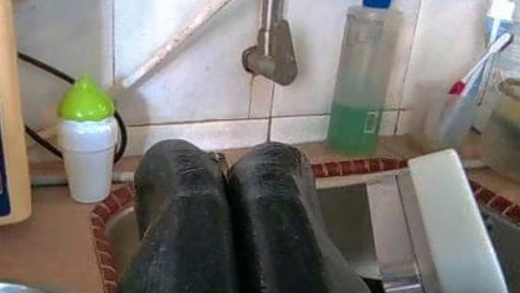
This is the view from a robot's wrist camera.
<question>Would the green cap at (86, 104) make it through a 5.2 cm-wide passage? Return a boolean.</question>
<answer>true</answer>
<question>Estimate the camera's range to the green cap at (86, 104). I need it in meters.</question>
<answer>0.425 m</answer>
